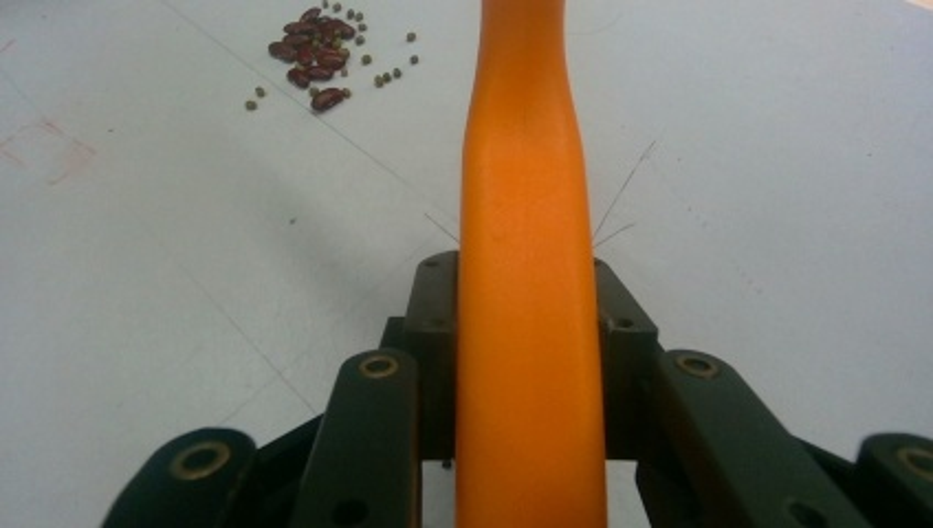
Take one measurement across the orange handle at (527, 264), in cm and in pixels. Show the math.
Actual span ~ 2.2 cm
Opposite edges: (460, 264), (593, 264)
Apparent span = 593 - 460 = 133 px
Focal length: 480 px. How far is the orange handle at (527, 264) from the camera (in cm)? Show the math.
Distance from the camera = focal length * actual span / apparent span = 480 * 2.2 / 133 = 7.9 cm
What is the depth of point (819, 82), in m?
0.252
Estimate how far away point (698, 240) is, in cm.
20.3
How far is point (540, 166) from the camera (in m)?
0.085
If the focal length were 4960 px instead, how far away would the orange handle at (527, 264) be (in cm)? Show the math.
Distance from the camera = focal length * actual span / apparent span = 4960 * 2.2 / 133 = 82.0 cm
